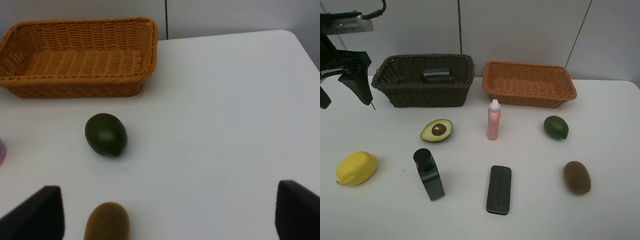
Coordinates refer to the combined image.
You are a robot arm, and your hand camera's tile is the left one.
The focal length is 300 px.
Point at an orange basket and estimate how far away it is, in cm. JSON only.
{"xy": [75, 89], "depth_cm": 53.2}
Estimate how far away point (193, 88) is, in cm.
56.8
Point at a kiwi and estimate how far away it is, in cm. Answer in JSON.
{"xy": [107, 221], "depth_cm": 35.0}
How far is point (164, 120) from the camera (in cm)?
51.5
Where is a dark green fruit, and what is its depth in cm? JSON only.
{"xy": [105, 134], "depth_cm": 42.9}
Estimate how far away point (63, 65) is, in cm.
63.9
